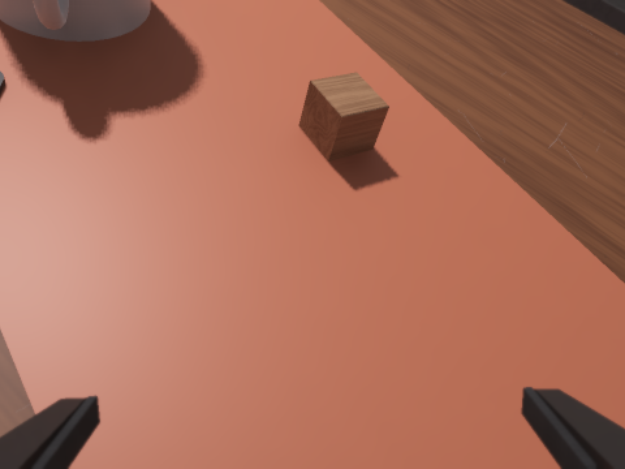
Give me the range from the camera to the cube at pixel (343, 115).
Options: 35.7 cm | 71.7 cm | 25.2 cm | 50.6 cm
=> 25.2 cm
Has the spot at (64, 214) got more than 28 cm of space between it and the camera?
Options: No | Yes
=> No
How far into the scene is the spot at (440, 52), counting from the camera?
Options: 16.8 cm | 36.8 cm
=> 36.8 cm
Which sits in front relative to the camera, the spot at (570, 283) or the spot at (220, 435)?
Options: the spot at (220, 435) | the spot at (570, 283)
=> the spot at (220, 435)
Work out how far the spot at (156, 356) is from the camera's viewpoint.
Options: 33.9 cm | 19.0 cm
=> 19.0 cm
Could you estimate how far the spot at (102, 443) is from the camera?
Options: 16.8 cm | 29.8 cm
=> 16.8 cm
